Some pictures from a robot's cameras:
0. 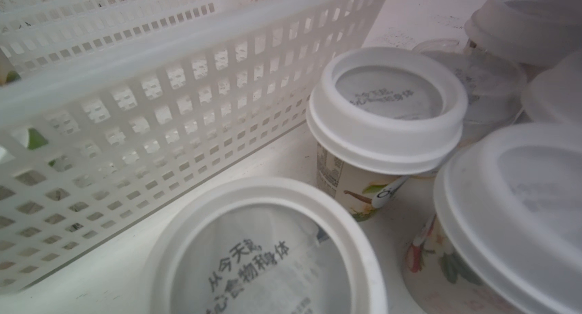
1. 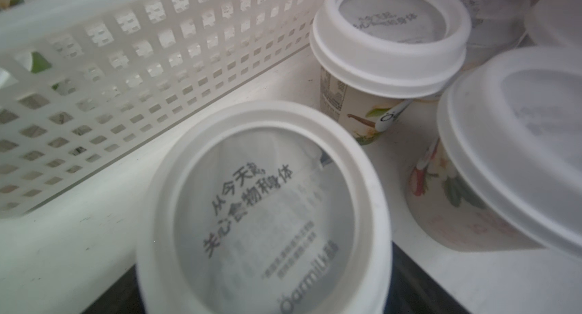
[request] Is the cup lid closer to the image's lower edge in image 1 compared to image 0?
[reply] no
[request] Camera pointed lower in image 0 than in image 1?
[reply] no
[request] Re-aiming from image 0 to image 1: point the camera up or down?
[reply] down
